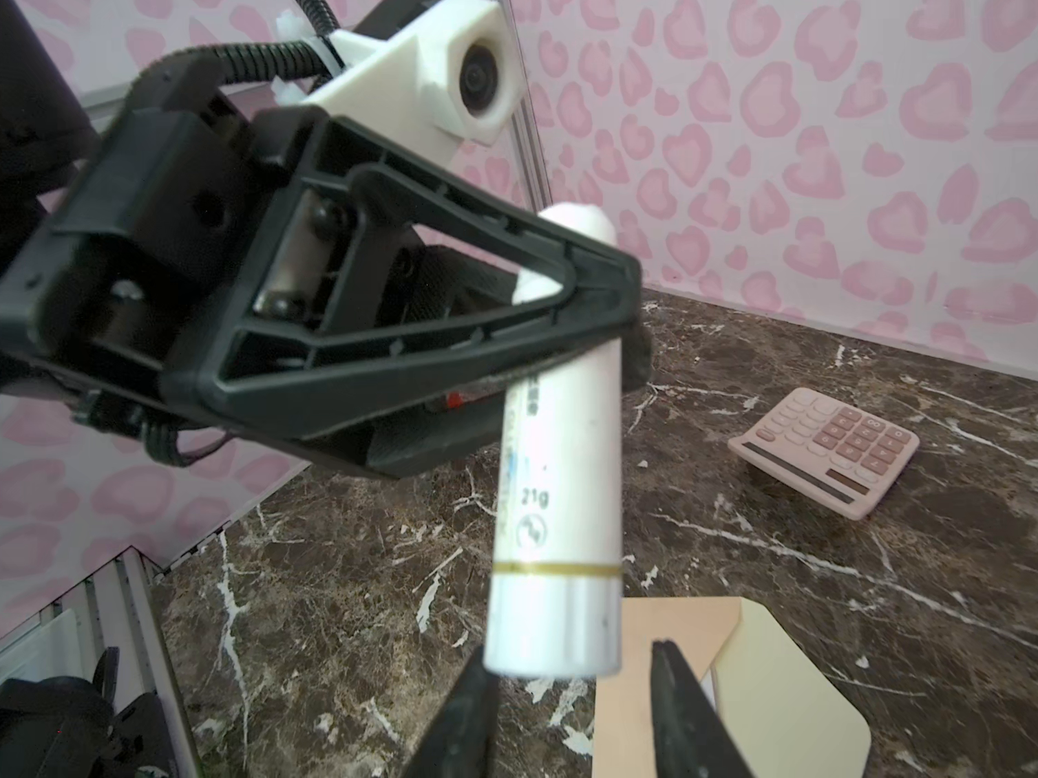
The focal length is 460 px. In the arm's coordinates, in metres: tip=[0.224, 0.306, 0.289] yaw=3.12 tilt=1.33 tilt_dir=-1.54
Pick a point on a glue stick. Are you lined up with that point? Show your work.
Glue stick: at (554, 601)
Going straight down, the gripper lands at: (565, 631)
Offset right in the picture ~ 0.002 m
Offset up in the picture ~ -0.003 m
Picture right, in the arm's axes = (cos(yaw), sin(yaw)) = (cos(3.12), sin(3.12)) = (-1.000, 0.022)
Picture up, in the arm's axes = (-sin(yaw), cos(yaw)) = (-0.022, -1.000)
Move = offset right * picture right + offset up * picture up = 0.002 * (-1.000, 0.022) + (-0.003) * (-0.022, -1.000) = (-0.002, 0.003) m
Target = tip + move = (0.224, 0.306) + (-0.002, 0.003) = (0.222, 0.309) m
Length of the move = sqrt((-0.002)**2 + 0.003**2) = 0.004 m
Lined up (within 0.02 m)? 0.004 < 0.02, so yes
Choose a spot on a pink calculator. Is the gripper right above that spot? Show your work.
Pink calculator: at (820, 444)
Going straight down, the gripper lands at: (565, 631)
Offset right in the picture ~ 0.182 m
Offset up in the picture ~ 0.243 m
Picture right, in the arm's axes = (cos(yaw), sin(yaw)) = (cos(3.12), sin(3.12)) = (-1.000, 0.022)
Picture up, in the arm's axes = (-sin(yaw), cos(yaw)) = (-0.022, -1.000)
Move = offset right * picture right + offset up * picture up = 0.182 * (-1.000, 0.022) + 0.243 * (-0.022, -1.000) = (-0.187, -0.239) m
Target = tip + move = (0.224, 0.306) + (-0.187, -0.239) = (0.037, 0.067) m
Length of the move = sqrt((-0.187)**2 + (-0.239)**2) = 0.303 m
Lined up (within 0.02 m)? 0.303 >= 0.02, so no
